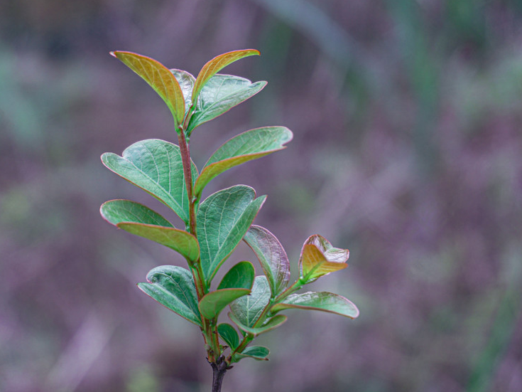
Prompt: Tell me the distance from the camera to the young plant sprig @ column 216, row 218. Tell me briefly.
Response: Close to 11.1 inches.

Prompt: Give the depth of the curled leaf @ column 270, row 257 relative to the camera. Tell me briefly.
Response: It's about 11.1 inches away.

Prompt: Quick one: depth of the surface at column 147, row 167? Tell me briefly.
Response: 11.0 inches.

Prompt: Give me the range from the camera to the plant stem @ column 194, row 266. Tell me briefly.
Response: Close to 10.7 inches.

Prompt: i need the depth for the surface at column 151, row 164
Tell me briefly.
Response: Roughly 11.1 inches from the viewpoint.

